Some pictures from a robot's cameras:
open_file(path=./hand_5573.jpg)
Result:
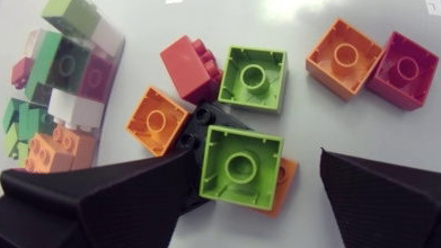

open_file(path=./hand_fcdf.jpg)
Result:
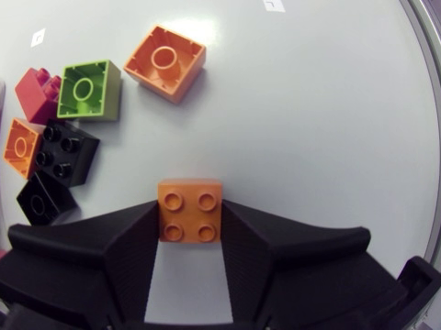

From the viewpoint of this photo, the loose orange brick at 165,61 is 9.9cm away.
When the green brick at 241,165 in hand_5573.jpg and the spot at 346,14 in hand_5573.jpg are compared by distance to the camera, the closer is the green brick at 241,165 in hand_5573.jpg.
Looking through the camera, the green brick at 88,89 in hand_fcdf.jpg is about 9.6cm away.
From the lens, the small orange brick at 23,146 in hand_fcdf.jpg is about 9.0cm away.
